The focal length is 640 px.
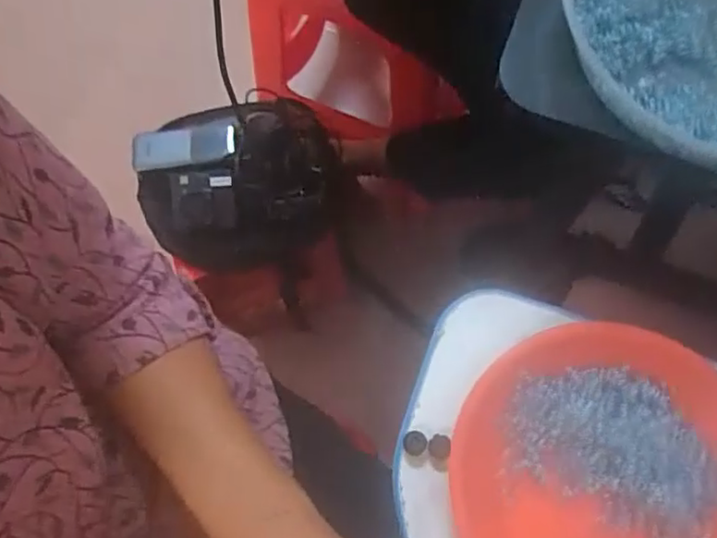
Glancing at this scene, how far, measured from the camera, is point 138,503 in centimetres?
43.1

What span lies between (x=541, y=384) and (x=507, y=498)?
0.08 metres

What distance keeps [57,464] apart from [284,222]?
19.27 inches

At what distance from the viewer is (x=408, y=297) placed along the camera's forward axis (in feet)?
3.35

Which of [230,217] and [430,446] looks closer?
[430,446]

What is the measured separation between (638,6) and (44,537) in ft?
1.51

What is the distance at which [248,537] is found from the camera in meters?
0.34

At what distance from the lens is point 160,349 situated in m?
0.39

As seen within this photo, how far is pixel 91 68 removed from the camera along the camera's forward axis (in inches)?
80.32

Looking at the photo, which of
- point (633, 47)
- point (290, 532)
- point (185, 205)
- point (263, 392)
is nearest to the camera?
point (290, 532)

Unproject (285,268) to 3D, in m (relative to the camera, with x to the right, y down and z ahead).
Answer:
(-0.093, -0.001, 0.817)

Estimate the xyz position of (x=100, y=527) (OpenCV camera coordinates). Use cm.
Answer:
(-15.5, 15.5, 38.1)

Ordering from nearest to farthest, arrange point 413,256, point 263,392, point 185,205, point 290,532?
point 290,532
point 263,392
point 185,205
point 413,256

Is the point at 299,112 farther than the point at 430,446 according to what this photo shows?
Yes

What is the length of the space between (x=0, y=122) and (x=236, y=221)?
50.0 centimetres

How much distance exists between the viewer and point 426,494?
0.42m

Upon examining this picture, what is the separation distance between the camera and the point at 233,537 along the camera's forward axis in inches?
13.70

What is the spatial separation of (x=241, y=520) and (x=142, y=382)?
0.10 m

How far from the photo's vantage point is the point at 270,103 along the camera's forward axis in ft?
2.77

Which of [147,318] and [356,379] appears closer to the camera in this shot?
[147,318]

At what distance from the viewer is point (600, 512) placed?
15.88 inches

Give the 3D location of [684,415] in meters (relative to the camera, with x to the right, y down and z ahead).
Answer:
(0.210, 0.094, 0.409)

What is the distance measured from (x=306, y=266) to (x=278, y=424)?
333 mm
